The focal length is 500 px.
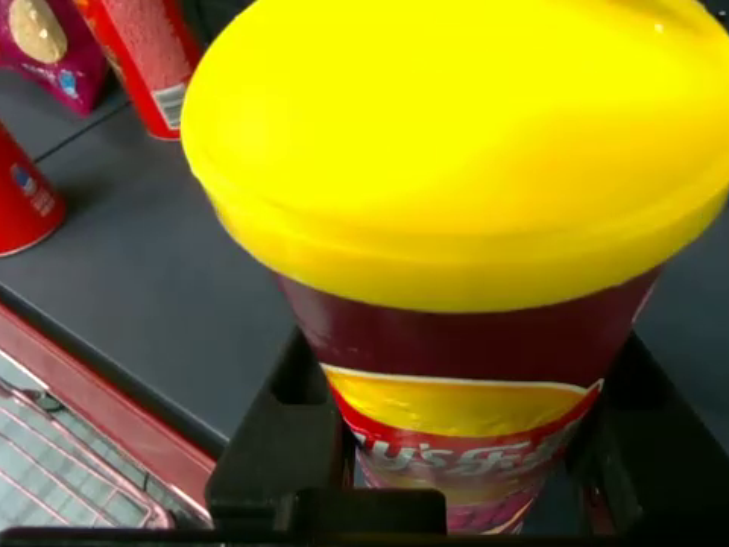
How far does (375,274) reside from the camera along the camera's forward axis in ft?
0.144

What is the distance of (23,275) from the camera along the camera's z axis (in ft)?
1.100

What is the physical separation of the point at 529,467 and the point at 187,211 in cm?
32.5

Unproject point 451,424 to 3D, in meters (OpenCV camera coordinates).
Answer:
(0.012, 0.020, 0.067)

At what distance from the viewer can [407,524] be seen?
0.064 m

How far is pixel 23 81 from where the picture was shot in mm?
512

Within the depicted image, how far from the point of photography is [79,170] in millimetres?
403

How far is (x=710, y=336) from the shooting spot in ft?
0.831

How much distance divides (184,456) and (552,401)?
0.770ft

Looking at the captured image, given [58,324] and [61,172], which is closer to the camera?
[58,324]

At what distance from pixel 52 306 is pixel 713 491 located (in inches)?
13.55

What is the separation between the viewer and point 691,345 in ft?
0.824

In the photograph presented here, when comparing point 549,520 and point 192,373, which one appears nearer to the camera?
point 549,520

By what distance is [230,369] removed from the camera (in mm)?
275

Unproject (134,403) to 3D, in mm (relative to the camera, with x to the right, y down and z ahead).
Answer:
(-121, 69, 279)

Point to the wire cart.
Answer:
(17, 456)

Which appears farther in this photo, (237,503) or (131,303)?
(131,303)
